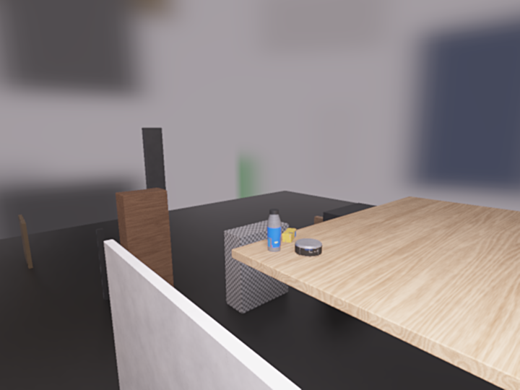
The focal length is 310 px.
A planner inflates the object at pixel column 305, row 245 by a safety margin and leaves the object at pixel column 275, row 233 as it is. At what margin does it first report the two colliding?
4.6cm
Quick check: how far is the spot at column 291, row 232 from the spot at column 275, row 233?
12.6cm
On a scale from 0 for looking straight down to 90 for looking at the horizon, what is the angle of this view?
79 degrees
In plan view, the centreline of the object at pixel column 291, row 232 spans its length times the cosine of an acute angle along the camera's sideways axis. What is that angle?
70 degrees
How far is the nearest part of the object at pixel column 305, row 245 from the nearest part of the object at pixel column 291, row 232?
6.2cm
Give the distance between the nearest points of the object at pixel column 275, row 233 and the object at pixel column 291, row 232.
5.9cm
